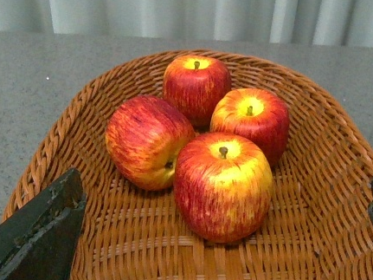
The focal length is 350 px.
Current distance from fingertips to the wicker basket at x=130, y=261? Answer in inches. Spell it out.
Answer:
seven inches
